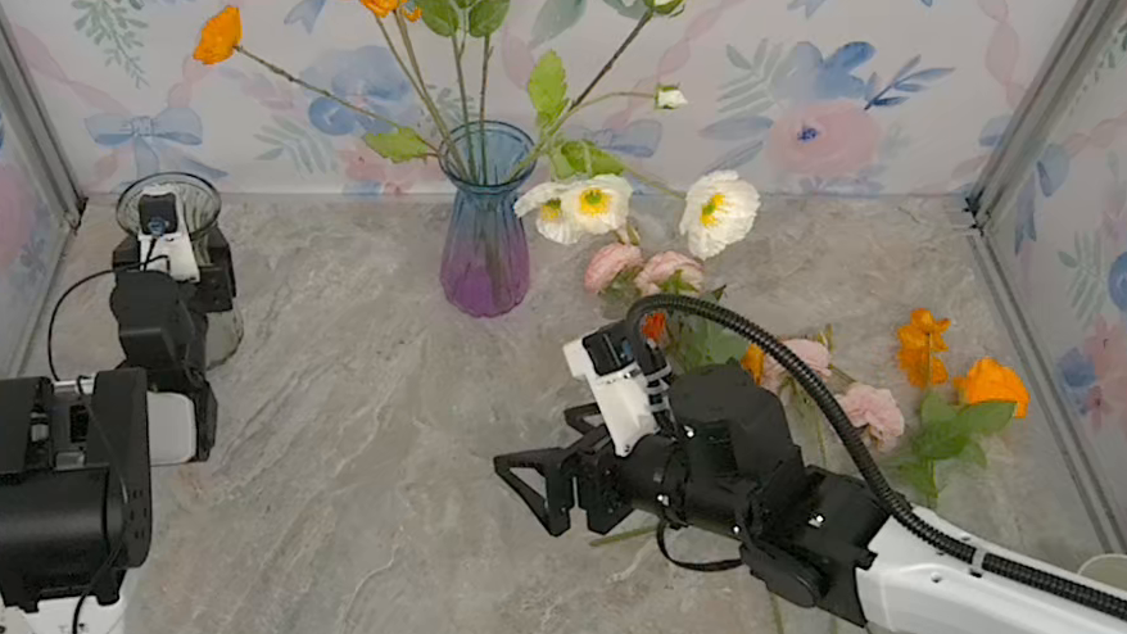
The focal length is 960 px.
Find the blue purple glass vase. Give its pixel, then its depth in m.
(487, 261), 1.088 m
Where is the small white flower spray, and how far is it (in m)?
(591, 190), 0.686 m
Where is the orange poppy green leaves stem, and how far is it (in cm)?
(977, 398), 100.5 cm
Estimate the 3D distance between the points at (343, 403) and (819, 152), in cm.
68.4
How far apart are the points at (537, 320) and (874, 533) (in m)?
0.575
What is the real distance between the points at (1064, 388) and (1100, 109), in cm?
31.8
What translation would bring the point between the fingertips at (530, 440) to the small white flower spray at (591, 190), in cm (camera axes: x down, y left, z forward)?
-19.4, -3.7, -10.0
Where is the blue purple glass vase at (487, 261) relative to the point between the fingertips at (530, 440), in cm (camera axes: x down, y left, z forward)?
-16.0, 3.1, 30.2
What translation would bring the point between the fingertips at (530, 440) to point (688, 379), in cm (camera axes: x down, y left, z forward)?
-6.2, -9.7, -14.6
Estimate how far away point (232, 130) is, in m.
1.180
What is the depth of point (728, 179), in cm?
63.9
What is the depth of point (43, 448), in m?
0.613
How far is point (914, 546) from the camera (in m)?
0.550
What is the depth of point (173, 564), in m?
0.934
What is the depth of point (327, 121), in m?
1.179
